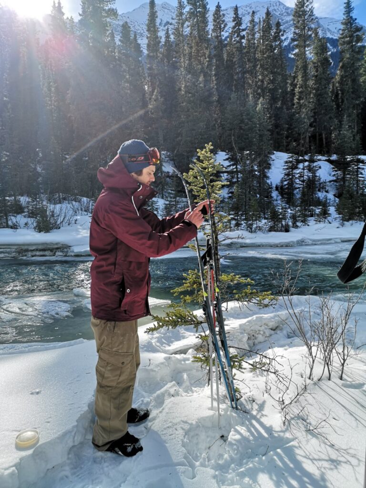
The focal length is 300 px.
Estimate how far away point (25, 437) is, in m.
2.146
